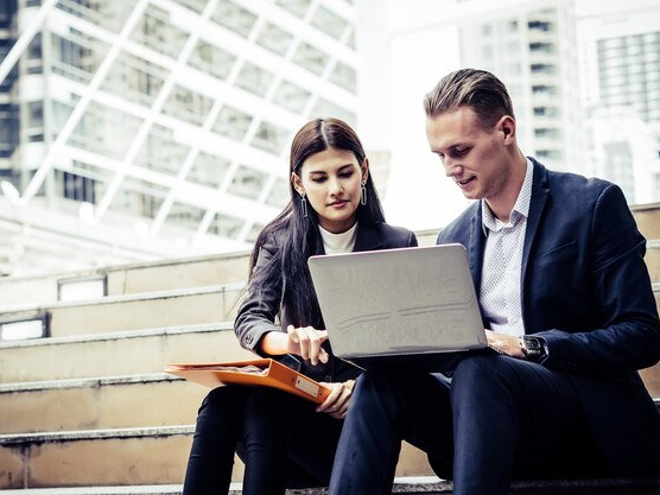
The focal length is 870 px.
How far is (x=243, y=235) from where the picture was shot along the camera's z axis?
135 ft

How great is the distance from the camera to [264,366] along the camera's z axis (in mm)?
2190

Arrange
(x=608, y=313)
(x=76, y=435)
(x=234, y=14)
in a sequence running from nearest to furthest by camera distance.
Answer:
(x=608, y=313) → (x=76, y=435) → (x=234, y=14)

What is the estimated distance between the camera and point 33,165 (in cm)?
2995

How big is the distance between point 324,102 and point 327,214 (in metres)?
46.1

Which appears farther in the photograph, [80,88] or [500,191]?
[80,88]

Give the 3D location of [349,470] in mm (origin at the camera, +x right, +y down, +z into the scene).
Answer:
(40, 453, 1759)

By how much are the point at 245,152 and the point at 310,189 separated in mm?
39873

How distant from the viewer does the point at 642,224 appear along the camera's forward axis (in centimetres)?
377

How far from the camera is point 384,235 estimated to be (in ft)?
8.58

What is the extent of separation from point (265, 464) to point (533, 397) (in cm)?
69

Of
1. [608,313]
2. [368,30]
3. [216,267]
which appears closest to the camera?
[608,313]

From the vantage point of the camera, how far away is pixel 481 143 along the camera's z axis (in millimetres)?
2090

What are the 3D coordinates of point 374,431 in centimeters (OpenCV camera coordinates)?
(9, 39, 182)

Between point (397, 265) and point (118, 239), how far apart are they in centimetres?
2035

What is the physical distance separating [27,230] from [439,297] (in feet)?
55.2

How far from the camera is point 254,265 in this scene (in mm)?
2732

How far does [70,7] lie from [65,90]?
11.1ft

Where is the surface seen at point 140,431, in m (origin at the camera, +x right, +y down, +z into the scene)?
(-0.68, 0.66, 3.10)

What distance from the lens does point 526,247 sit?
204 centimetres

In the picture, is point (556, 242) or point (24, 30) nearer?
point (556, 242)

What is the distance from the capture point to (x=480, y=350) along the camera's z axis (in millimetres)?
1775

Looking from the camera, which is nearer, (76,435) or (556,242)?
(556,242)
